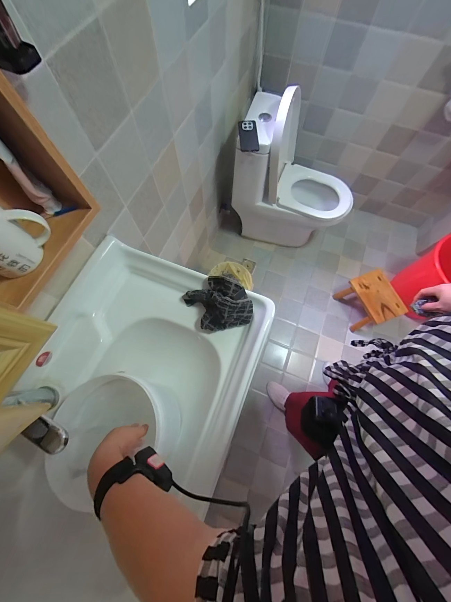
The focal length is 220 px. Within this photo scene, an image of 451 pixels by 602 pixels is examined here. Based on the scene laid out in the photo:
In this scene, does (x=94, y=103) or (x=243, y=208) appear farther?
(x=243, y=208)

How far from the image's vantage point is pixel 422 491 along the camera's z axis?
0.520 feet

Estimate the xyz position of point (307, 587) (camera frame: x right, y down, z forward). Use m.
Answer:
(0.054, 0.186, 0.145)

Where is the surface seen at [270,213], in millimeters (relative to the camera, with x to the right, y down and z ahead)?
(258, -498, 1270)

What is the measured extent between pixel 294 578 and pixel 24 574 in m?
0.587

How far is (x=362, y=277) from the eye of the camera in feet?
4.232

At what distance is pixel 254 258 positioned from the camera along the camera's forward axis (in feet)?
5.133

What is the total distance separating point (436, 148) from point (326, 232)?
649 millimetres

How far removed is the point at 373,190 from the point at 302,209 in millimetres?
678

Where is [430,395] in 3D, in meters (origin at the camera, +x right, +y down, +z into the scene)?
(0.190, 0.088, 0.207)

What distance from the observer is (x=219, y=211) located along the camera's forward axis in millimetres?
1447

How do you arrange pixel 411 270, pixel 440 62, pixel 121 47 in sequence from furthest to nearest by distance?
pixel 411 270 → pixel 440 62 → pixel 121 47

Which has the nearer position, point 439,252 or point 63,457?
point 63,457

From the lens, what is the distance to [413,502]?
154 mm

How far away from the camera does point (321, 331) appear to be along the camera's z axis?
1395 millimetres

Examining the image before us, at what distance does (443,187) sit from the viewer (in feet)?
4.495

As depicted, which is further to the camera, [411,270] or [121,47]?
[411,270]

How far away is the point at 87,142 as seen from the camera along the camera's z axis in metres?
0.442

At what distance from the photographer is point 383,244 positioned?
4.953ft

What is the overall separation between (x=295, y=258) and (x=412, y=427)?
4.754ft

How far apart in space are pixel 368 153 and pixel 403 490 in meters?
1.693

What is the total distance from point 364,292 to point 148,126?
1.290 m

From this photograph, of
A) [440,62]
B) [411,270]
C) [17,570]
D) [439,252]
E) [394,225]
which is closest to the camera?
[17,570]
